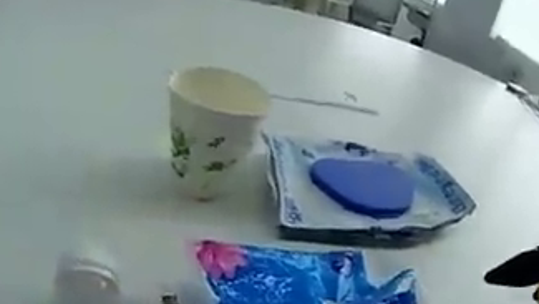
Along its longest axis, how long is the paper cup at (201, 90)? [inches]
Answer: ~3.7 inches
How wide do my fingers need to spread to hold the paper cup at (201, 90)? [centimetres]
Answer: ~5.8 centimetres
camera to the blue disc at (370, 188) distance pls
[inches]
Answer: ~11.5 inches
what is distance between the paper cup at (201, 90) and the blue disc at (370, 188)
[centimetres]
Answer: ~16.8 centimetres
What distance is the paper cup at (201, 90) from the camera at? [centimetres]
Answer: ~25.3 centimetres
